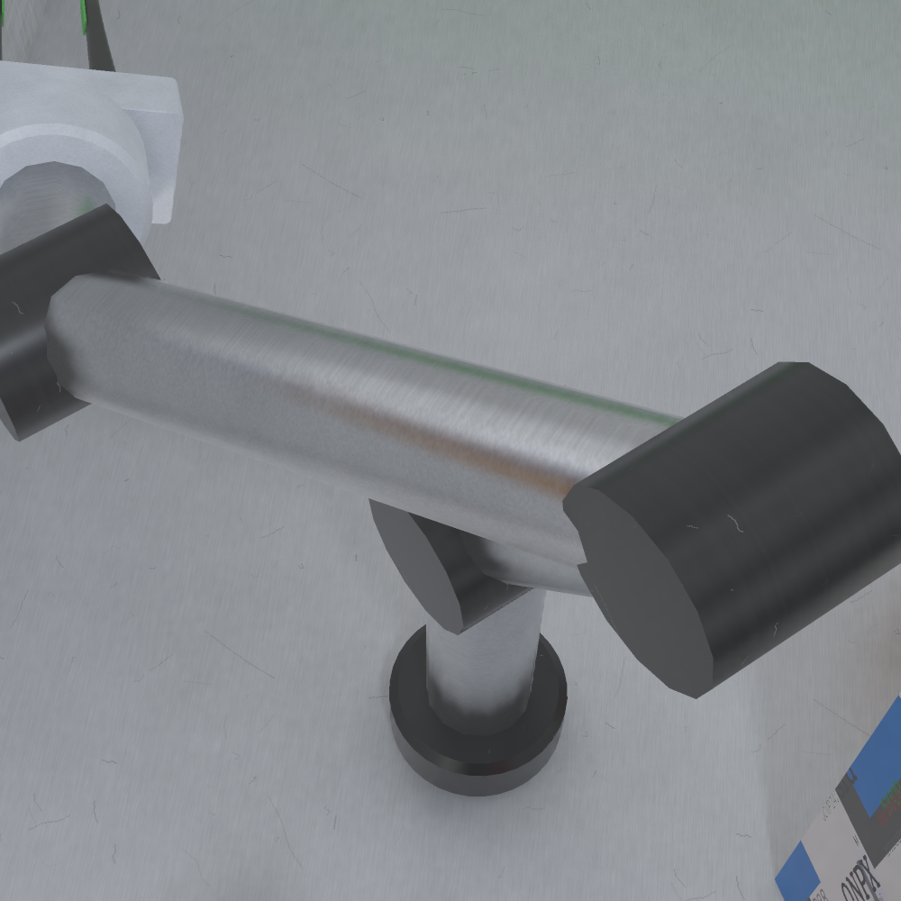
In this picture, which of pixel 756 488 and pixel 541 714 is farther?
pixel 541 714

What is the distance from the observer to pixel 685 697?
73.3cm

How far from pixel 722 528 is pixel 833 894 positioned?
31.4 centimetres

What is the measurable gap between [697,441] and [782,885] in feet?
1.197

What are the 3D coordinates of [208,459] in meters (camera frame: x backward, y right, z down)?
(-0.792, -0.118, 0.004)

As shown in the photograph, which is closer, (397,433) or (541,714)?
(397,433)

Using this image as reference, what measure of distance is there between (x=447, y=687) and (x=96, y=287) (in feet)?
0.746

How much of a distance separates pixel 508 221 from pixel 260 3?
0.213m

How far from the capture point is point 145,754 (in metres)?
0.716

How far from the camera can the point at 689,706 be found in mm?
731

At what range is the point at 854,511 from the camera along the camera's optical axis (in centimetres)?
37.3

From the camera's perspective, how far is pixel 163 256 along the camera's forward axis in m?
0.854

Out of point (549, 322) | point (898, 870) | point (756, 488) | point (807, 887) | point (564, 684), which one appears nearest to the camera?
point (756, 488)

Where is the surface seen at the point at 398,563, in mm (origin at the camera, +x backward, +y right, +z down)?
(-574, -18, 40)

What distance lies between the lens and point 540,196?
34.53 inches

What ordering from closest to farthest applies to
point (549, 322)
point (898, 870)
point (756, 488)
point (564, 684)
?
point (756, 488) < point (898, 870) < point (564, 684) < point (549, 322)

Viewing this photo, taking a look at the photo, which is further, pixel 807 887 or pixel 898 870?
pixel 807 887

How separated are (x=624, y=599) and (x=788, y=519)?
4.8 centimetres

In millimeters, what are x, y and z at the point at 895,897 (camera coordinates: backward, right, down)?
(-564, 154, 155)

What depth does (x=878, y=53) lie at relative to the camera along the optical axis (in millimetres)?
933

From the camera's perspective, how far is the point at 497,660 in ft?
2.024

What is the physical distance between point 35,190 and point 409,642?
10.07 inches

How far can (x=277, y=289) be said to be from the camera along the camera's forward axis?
0.844m
